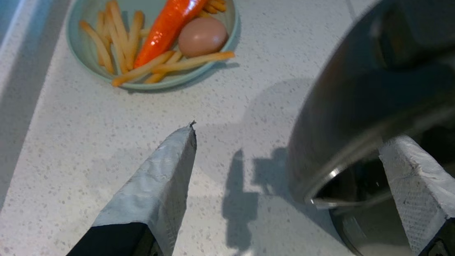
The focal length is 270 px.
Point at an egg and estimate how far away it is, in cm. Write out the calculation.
Location: (203, 35)
Edge pixels: (178, 41), (226, 31)
Size in pixels = √((226 - 178)² + (41 - 31)²) = 49 px
Physical size ≈ 5.6 cm
Depth = focal length × physical size / size in pixels = 270 × 5.6 / 49 = 30.9 cm
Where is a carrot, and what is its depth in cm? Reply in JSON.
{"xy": [187, 8], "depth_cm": 30.1}
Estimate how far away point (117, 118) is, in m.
0.294
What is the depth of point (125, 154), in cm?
27.9
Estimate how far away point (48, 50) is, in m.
0.328
